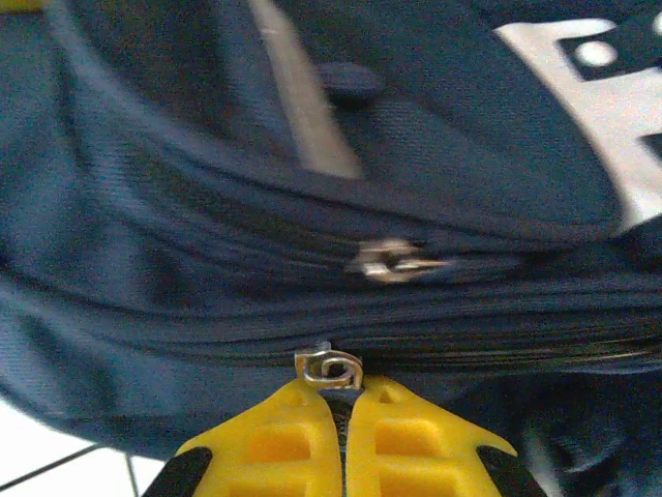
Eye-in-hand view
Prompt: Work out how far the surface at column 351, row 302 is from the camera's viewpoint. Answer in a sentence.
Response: It's roughly 3.3 inches from the lens.

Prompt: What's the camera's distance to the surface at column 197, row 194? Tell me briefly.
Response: Looks like 3.1 inches.

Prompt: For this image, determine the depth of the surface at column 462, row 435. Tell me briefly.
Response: Maybe 2.6 inches.

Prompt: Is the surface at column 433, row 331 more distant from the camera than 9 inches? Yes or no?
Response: no

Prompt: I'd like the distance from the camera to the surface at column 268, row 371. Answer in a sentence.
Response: That's 3.8 inches.

